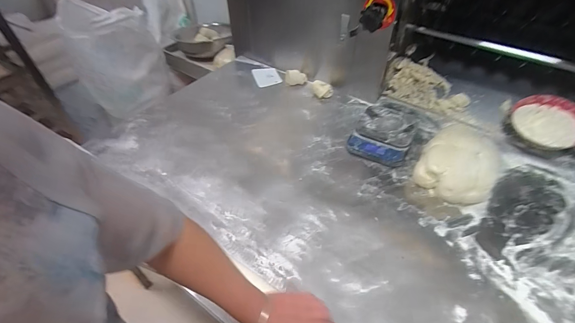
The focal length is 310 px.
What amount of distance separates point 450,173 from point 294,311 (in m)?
0.467

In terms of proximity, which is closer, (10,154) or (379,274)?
(10,154)

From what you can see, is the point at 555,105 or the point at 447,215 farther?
the point at 555,105

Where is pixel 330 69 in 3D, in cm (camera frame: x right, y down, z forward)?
(14.6, -31.3, 105.5)

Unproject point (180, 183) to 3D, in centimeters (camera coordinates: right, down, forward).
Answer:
(-26.4, 5.4, 75.6)

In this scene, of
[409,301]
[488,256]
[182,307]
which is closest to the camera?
[409,301]

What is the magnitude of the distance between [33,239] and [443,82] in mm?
1064

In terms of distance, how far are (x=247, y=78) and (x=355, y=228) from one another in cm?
70.0

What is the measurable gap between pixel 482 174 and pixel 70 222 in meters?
0.749

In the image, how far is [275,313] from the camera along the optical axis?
1.584ft

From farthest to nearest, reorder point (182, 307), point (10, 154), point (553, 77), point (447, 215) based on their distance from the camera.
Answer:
point (182, 307), point (553, 77), point (447, 215), point (10, 154)

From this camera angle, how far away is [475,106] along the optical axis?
3.011 ft

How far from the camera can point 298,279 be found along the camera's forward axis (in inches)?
23.05

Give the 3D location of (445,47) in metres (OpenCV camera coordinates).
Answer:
(0.490, -0.354, 0.958)

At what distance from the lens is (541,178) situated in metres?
0.763

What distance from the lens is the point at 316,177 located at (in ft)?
2.549

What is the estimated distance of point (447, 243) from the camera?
0.637m

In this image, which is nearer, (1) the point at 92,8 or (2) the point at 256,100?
(2) the point at 256,100

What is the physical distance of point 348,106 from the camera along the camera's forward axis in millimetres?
987

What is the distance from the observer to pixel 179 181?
29.91 inches

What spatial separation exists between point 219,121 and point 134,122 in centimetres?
25.7

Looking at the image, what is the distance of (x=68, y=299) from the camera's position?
0.576ft

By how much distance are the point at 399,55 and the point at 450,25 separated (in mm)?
157
